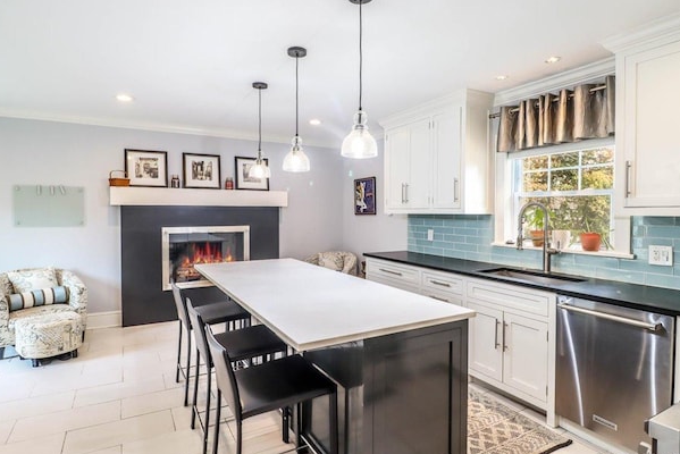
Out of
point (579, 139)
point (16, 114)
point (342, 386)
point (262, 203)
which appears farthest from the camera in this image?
point (262, 203)

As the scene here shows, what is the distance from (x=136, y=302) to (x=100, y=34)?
10.6 feet

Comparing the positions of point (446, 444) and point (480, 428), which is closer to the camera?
point (446, 444)

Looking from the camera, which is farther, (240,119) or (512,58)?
(240,119)

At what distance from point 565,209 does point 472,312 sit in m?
1.83

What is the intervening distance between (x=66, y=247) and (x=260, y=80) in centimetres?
305

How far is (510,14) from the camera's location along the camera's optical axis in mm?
2076

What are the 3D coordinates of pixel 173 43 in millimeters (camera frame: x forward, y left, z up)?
(2406, 1039, 1141)

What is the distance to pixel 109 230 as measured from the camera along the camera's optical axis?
4.52 metres

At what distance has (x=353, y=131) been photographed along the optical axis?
2135mm

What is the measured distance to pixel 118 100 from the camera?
12.0ft

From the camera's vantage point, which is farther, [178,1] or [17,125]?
[17,125]

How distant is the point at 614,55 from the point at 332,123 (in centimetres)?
279

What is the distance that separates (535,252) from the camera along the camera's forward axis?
10.6 ft

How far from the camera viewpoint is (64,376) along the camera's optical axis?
3241 millimetres

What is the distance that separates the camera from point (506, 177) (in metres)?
3.49

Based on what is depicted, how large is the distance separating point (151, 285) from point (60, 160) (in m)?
1.70

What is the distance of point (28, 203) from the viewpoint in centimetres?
411

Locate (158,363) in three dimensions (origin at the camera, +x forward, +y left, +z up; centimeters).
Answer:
(353, 164, -123)

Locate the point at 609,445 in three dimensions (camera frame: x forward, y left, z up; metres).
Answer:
(2.28, -1.53, -1.25)

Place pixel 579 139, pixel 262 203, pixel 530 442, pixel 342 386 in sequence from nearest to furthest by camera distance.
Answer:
1. pixel 342 386
2. pixel 530 442
3. pixel 579 139
4. pixel 262 203

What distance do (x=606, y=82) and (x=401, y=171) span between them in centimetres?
191

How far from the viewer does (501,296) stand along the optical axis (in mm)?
2786
